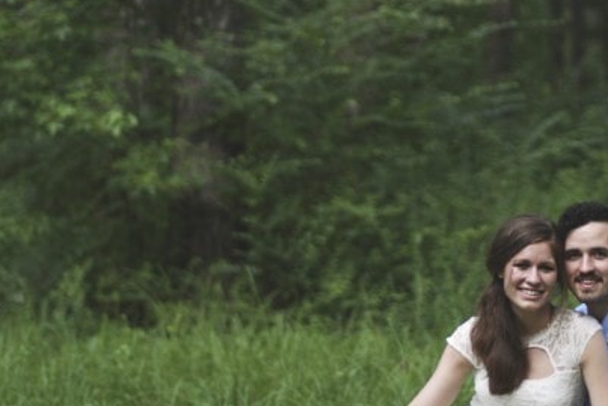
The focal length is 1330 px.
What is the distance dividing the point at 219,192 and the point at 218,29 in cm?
140

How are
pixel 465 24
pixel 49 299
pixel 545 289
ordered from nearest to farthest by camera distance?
pixel 545 289
pixel 49 299
pixel 465 24

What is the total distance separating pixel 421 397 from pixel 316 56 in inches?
247

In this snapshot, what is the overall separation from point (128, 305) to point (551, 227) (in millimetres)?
6433

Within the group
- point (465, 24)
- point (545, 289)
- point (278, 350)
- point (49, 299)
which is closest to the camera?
point (545, 289)

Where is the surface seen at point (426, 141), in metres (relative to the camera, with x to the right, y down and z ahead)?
(1.16, -0.59, 12.55)

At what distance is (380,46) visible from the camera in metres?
12.2

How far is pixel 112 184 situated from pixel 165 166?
447mm

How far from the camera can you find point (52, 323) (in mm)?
10229

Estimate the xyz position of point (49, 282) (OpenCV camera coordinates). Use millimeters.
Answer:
(-2182, 684, 11460)

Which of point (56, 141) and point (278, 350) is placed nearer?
point (278, 350)

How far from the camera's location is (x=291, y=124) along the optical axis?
11319mm

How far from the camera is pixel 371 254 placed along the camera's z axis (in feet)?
36.7

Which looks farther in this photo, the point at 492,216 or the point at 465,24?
the point at 465,24

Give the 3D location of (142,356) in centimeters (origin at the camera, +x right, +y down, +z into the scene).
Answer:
(-108, 103, 895)

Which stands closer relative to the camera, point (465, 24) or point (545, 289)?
point (545, 289)

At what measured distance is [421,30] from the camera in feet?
40.0

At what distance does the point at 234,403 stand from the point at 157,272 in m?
3.43

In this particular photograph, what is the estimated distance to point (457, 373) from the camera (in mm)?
5612

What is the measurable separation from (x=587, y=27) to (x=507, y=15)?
32.7 feet

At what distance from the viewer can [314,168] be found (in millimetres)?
11663

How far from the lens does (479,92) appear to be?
12.8 metres

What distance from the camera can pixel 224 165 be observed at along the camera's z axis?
1109 cm
